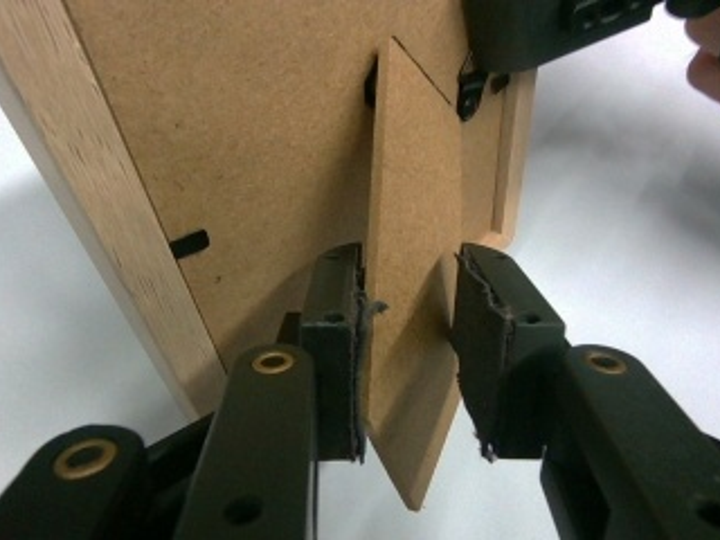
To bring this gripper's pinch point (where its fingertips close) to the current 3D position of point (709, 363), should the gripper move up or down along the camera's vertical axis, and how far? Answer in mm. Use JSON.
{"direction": "down", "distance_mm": 29}

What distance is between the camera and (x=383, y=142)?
0.08 meters

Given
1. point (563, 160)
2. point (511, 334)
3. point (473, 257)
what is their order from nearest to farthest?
1. point (511, 334)
2. point (473, 257)
3. point (563, 160)

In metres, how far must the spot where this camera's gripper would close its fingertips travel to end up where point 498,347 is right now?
0.05

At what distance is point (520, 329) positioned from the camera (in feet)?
0.20

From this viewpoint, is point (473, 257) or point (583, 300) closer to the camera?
point (473, 257)

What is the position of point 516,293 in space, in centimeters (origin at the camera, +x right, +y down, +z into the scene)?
(2.2, 0.3, 7.0)

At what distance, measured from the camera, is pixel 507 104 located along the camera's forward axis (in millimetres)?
139

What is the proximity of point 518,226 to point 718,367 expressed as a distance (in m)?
0.09

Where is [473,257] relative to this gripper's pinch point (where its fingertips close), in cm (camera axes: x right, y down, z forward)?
(0.9, -1.0, -2.8)

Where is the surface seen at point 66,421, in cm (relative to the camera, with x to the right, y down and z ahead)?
(-7.7, 4.0, 12.8)

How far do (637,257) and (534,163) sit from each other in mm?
59

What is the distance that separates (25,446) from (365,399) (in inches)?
3.99

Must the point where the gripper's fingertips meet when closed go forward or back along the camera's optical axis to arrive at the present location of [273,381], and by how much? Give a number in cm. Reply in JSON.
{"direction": "back", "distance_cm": 5.6}

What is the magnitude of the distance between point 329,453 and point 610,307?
0.15 m

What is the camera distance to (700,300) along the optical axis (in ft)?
0.66

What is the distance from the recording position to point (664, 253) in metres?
0.21

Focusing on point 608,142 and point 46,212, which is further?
point 608,142

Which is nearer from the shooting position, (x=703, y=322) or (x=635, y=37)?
(x=703, y=322)

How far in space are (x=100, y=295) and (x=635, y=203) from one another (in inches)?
8.61

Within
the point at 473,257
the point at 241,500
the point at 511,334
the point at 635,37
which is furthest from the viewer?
the point at 635,37

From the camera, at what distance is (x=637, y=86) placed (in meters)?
0.27

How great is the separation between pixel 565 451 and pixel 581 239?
0.528 ft

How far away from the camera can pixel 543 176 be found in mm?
213

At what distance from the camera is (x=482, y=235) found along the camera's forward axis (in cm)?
17.4

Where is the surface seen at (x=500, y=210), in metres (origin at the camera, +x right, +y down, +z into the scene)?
(0.049, -0.021, 0.170)

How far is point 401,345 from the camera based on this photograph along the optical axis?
83 mm
